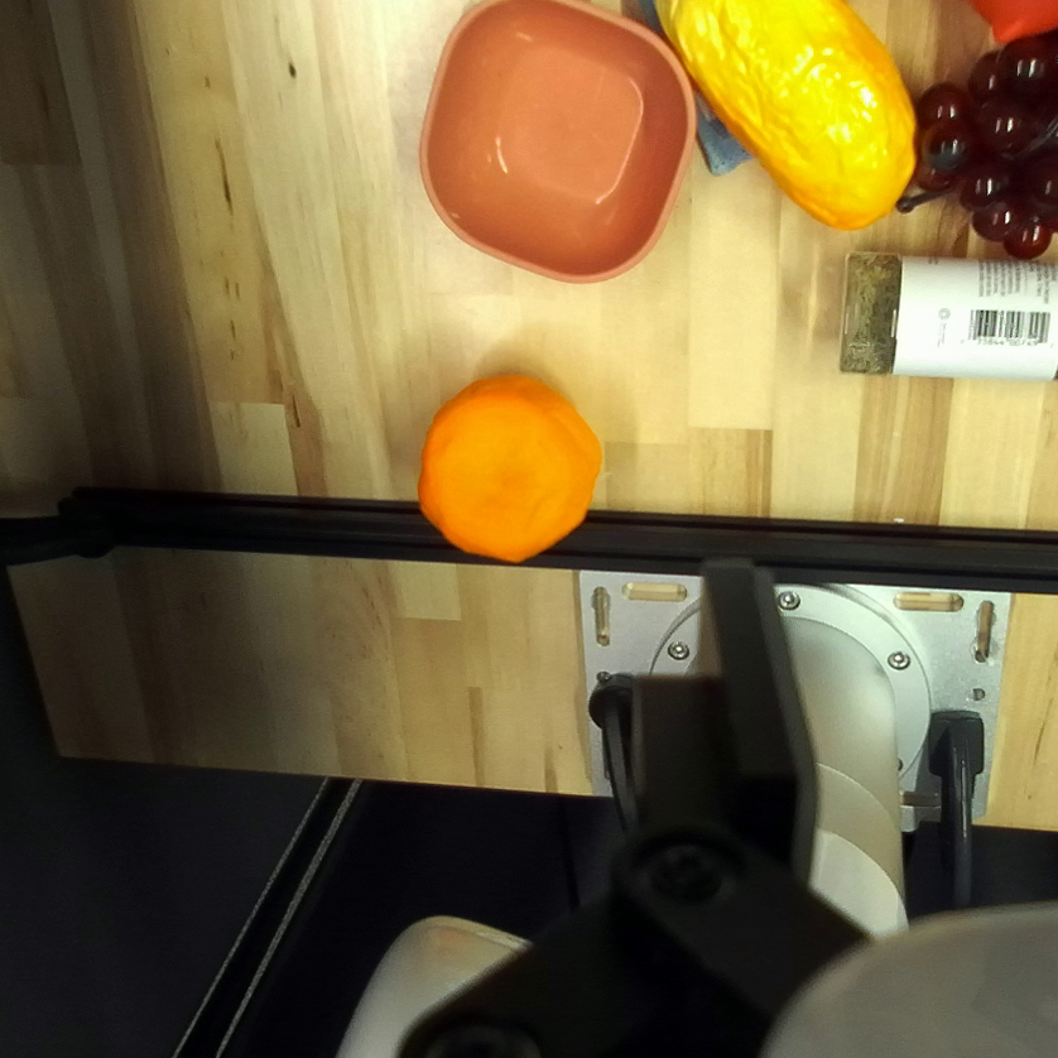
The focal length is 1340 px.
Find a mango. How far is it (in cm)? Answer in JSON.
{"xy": [788, 76], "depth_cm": 43.8}
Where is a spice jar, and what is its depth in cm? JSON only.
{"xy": [995, 322], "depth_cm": 47.2}
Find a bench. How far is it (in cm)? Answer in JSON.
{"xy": [222, 249], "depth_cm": 55.4}
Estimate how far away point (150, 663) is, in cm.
66.8
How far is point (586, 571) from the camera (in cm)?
59.8
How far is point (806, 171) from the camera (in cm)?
45.3
